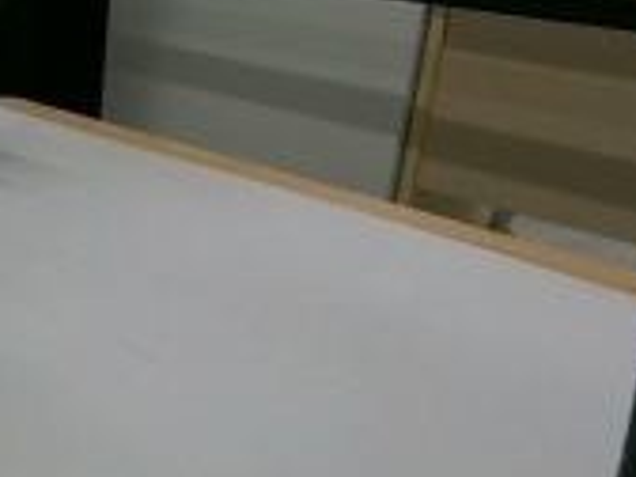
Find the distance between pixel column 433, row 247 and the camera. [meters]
0.455
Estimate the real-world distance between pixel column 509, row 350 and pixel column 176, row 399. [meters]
0.146
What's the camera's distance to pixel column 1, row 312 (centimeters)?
32.2
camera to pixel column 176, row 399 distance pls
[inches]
11.1
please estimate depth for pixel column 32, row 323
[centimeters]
31.7
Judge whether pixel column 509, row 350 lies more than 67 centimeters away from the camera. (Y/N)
N
